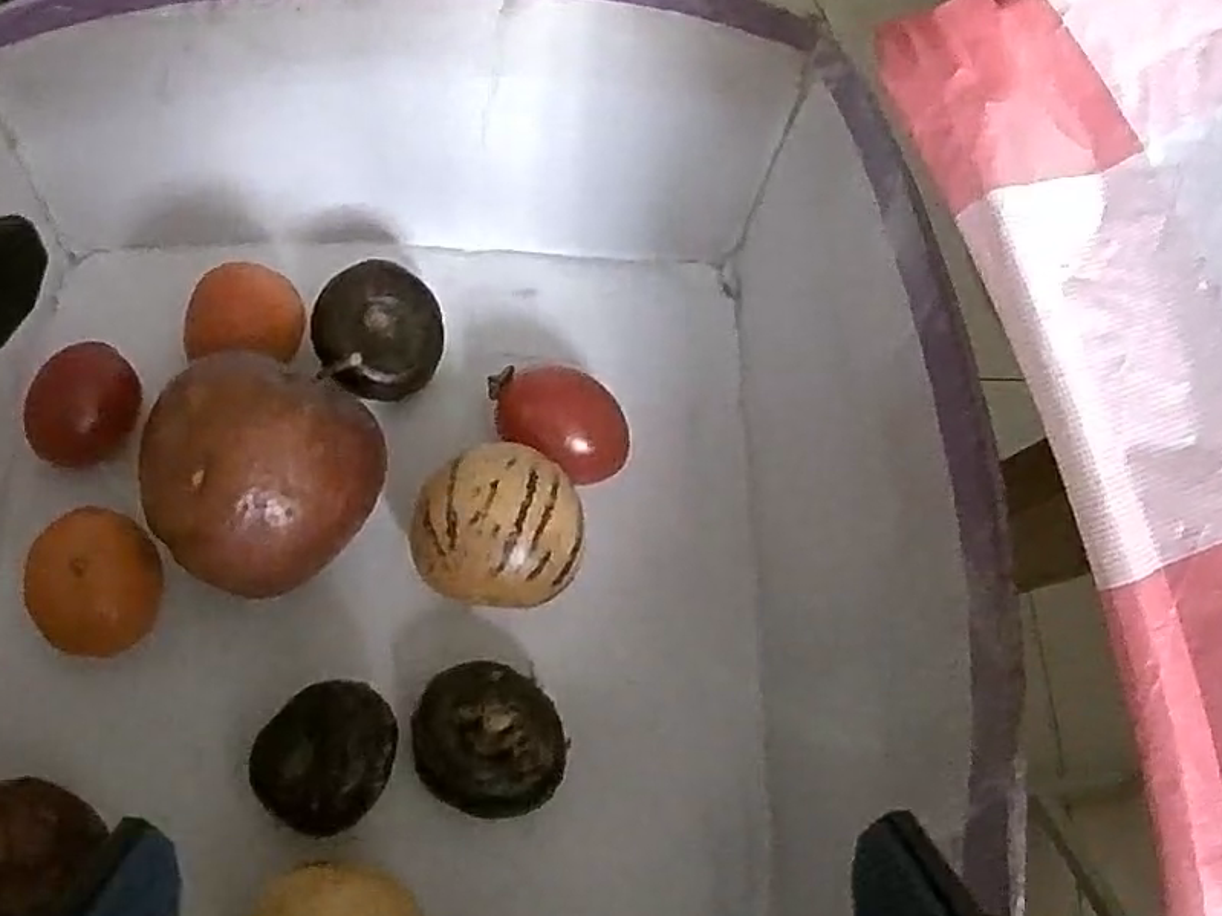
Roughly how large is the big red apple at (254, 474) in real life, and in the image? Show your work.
Real size ~ 6.0 cm
Edges: (201, 581), (305, 373)
Size in the image = sqrt((305 - 201)**2 + (581 - 373)**2) = 233 px
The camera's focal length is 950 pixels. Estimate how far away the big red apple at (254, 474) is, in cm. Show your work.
Depth = focal length * real size / size in the image = 950 * 6.0 / 233 = 24.5 cm
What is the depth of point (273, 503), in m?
0.23
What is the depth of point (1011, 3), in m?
0.11
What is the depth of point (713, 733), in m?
0.27
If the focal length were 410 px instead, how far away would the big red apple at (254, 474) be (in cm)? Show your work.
Depth = focal length * real size / size in the image = 410 * 6.0 / 233 = 10.6 cm
